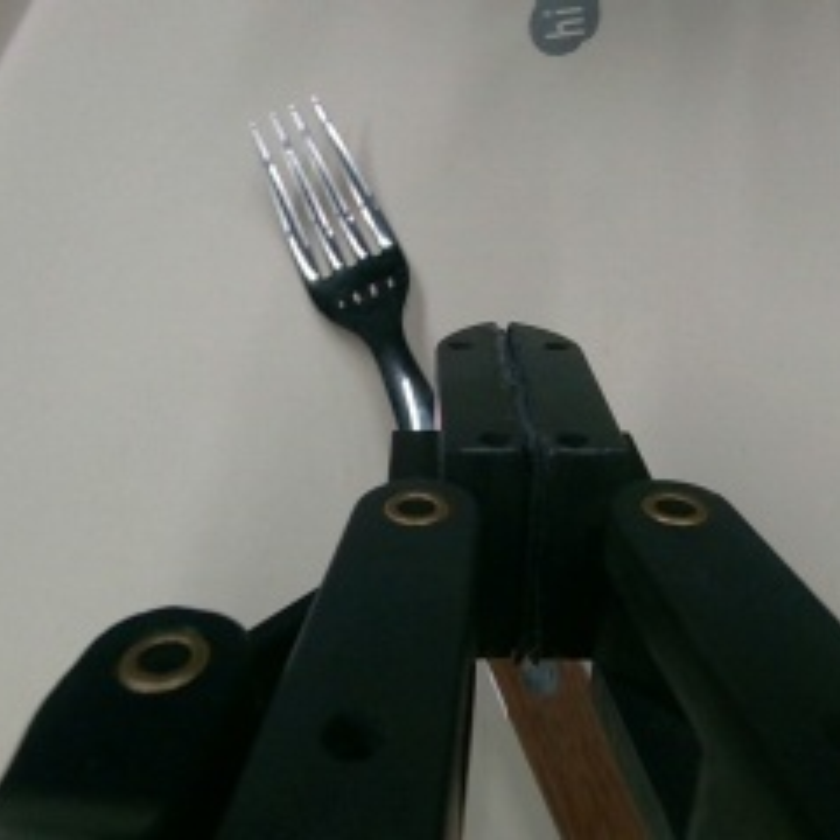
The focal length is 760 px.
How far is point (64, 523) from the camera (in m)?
0.165
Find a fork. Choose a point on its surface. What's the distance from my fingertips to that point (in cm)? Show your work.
Where the fingertips would meet: at (519, 433), depth ≈ 11.2 cm
Fork: at (351, 264), depth ≈ 17.8 cm
Ahead = object depth - fingertip depth = 17.8 - 11.2 = 6.6 cm
Right of the fingertips ≈ -3.3 cm
Down from the fingertips ≈ -3.8 cm
Total distance = sqrt(ahead^2 + right^2 + down^2) = sqrt(6.6^2 + (-3.3)^2 + (-3.8)^2) = 8.3 cm
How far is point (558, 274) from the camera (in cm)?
17.0
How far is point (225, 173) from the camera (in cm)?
20.1
